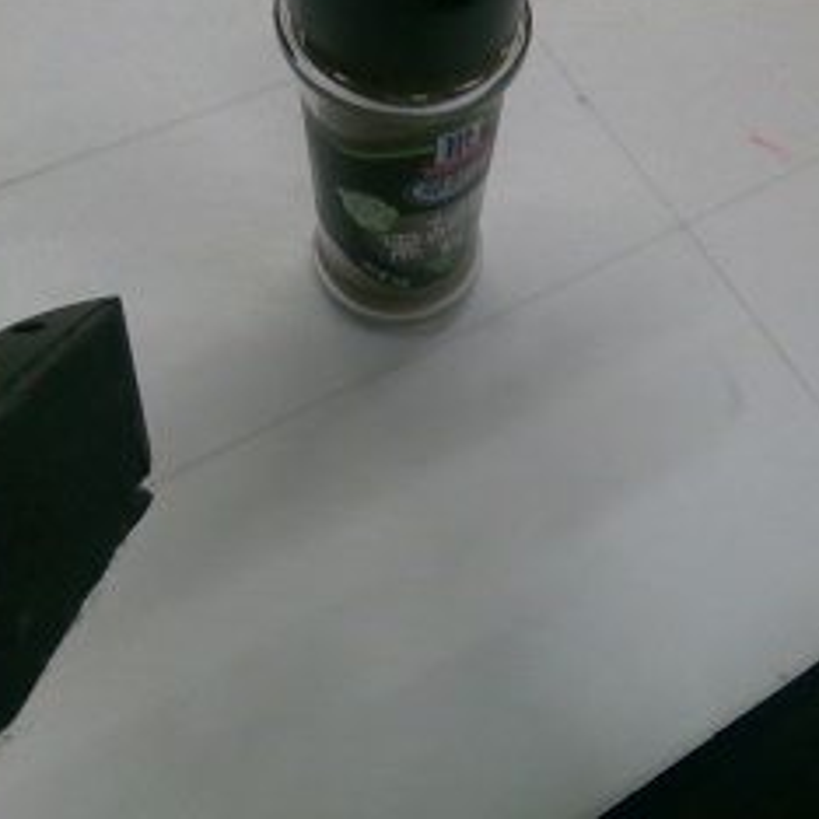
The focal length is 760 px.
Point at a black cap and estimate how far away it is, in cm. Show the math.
Location: (411, 33)
Endpoints: (302, 35), (512, 35)
Span in the image = 512 - 302 = 210 px
Actual span: about 3.2 cm
Distance = focal length * actual span / span in the image = 760 * 3.2 / 210 = 11.6 cm
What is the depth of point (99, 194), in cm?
19.7
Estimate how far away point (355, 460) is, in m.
0.18
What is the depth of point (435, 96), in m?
0.12
